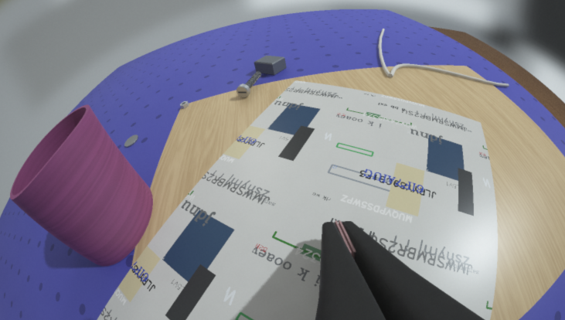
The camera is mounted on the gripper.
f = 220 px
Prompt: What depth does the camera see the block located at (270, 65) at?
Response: around 10.3 in

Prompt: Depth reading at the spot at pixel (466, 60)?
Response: around 10.5 in

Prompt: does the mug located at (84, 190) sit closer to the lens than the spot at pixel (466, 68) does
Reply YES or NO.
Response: YES

